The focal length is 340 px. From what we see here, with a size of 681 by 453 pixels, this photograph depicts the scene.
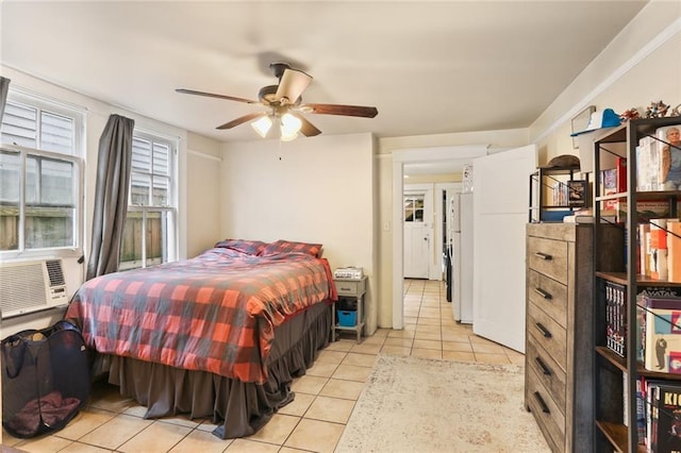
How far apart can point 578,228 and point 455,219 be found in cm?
285

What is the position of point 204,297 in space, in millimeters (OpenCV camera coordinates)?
(-873, 455, 2207)

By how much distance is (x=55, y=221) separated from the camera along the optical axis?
106 inches

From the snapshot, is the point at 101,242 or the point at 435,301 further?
the point at 435,301

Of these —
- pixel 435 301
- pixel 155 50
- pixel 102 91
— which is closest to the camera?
pixel 155 50

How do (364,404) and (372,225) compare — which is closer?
(364,404)

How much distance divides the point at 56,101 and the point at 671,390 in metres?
3.99

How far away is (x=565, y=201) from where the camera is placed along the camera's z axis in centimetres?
249

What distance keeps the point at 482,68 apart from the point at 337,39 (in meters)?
1.04

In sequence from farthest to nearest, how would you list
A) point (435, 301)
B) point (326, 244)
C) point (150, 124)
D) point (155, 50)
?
point (435, 301) → point (326, 244) → point (150, 124) → point (155, 50)

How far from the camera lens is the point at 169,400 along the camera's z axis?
2.29m

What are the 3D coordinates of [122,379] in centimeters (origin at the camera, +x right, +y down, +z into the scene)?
(-155, 109, 245)

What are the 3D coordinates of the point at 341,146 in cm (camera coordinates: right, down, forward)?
(1, -94, 403)

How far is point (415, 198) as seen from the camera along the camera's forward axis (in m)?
7.62

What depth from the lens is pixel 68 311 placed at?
254 centimetres

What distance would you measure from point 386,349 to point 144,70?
3.14m

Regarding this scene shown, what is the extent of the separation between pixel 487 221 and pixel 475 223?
19 cm

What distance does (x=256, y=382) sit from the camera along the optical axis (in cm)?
211

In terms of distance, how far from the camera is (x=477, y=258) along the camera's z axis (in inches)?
150

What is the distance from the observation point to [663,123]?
1294 millimetres

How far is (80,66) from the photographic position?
7.64 feet

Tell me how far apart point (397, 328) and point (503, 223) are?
168 centimetres

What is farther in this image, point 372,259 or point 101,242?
point 372,259
